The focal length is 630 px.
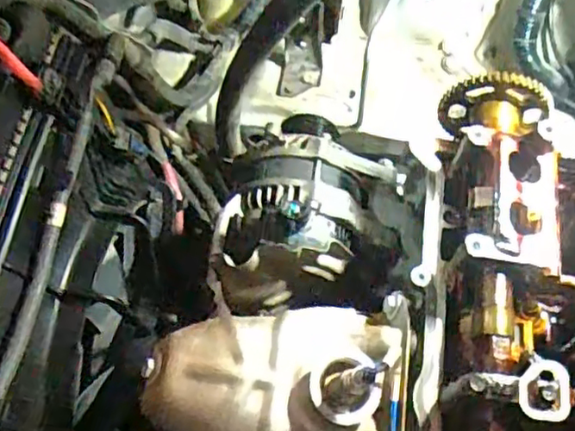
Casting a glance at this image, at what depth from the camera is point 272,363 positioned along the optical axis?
1.385 ft

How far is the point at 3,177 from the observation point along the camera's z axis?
455mm

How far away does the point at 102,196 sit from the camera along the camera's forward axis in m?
0.55

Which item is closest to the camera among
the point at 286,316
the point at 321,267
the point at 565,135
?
the point at 286,316

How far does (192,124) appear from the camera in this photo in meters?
0.77

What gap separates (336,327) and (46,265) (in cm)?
20.8

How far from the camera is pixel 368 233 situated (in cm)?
54.6

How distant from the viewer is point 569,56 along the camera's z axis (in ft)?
2.06

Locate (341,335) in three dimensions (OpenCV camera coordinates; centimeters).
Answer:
(3.9, 8.5, 43.9)

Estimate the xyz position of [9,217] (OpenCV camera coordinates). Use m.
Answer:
(-0.186, 0.003, 0.460)

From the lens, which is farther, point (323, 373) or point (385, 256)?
point (385, 256)

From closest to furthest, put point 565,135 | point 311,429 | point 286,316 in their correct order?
point 311,429 → point 286,316 → point 565,135

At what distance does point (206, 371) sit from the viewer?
0.41 meters

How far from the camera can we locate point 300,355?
425 mm

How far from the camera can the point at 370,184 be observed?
1.899 ft

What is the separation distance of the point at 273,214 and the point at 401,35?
316 mm

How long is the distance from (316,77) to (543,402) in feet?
1.57

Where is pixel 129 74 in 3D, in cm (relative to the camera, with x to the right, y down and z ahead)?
(-14.6, -13.2, 63.1)

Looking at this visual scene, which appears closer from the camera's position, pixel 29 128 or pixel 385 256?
pixel 29 128

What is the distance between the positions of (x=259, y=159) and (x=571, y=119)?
0.35m

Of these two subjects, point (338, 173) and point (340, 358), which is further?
point (338, 173)

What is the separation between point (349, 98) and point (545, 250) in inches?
14.11

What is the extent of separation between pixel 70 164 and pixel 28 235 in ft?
0.19
